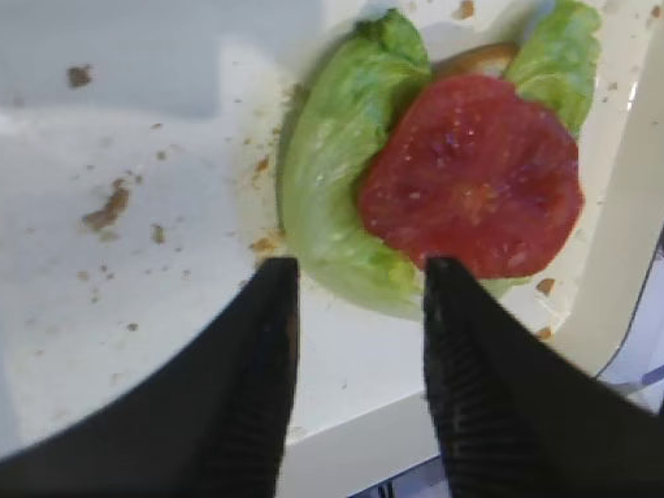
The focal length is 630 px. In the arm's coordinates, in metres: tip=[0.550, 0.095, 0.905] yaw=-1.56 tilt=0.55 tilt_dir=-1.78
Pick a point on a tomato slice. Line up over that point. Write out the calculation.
Tomato slice: at (471, 182)
Where the gripper would land: (227, 155)
Offset right in the image ≈ 0.064 m
Offset up in the image ≈ -0.015 m
Image right, in the arm's axes = (cos(yaw), sin(yaw)) = (cos(-1.56), sin(-1.56)) = (0.011, -1.000)
Image up, in the arm's axes = (-sin(yaw), cos(yaw)) = (1.000, 0.011)
Move = offset right * image right + offset up * image up = 0.064 * (0.011, -1.000) + (-0.015) * (1.000, 0.011) = (-0.014, -0.064) m
New position = tip + move = (0.550, 0.095) + (-0.014, -0.064) = (0.536, 0.031) m
Length of the move = sqrt((-0.014)^2 + (-0.064)^2) = 0.066 m
Already lined up (within 0.02 m)? 0.066 >= 0.02, so no
